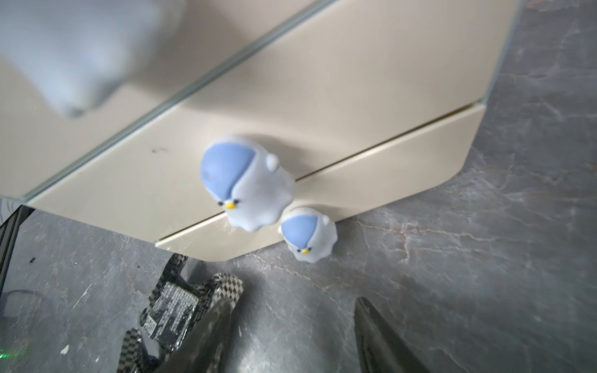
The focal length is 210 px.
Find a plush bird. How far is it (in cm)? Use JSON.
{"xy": [247, 183], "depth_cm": 6.6}
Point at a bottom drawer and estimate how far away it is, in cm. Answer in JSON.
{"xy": [415, 161], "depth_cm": 9.5}
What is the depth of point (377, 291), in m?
0.113
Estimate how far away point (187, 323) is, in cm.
13.4
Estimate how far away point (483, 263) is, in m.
0.100
